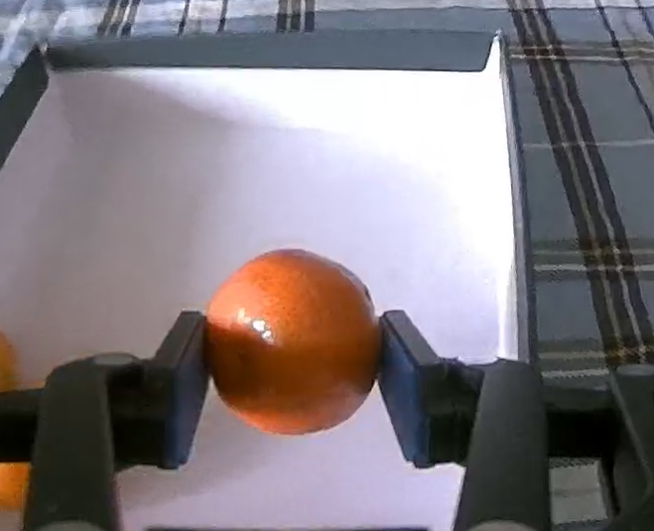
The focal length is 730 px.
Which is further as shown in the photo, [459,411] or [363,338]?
[363,338]

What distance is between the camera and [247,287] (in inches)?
5.09

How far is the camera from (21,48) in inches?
12.53

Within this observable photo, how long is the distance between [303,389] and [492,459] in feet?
0.175

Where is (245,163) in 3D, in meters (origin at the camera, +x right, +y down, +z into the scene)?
(-0.028, -0.035, 0.254)

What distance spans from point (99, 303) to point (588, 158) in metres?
0.174

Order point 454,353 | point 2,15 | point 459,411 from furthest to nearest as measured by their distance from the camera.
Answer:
point 2,15, point 454,353, point 459,411

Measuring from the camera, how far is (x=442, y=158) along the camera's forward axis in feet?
0.797

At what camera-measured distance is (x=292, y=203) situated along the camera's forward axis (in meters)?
0.242

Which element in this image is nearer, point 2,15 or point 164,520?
point 164,520

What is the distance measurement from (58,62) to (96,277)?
8.7cm

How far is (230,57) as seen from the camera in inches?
9.83

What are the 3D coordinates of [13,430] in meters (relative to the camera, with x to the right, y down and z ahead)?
(-0.037, 0.021, 0.083)

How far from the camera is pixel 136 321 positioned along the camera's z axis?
0.224 meters

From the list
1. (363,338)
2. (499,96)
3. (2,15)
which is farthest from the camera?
(2,15)

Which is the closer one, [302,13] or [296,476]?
[296,476]

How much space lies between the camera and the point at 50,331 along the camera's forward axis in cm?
22.3

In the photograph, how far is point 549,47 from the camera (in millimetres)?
285

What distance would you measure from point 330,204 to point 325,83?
44 millimetres

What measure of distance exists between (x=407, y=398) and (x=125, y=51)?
7.66 inches

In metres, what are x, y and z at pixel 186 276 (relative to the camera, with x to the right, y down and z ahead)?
(-0.044, 0.004, 0.232)

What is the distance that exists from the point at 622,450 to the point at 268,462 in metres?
0.128

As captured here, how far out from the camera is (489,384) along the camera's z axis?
0.093 m
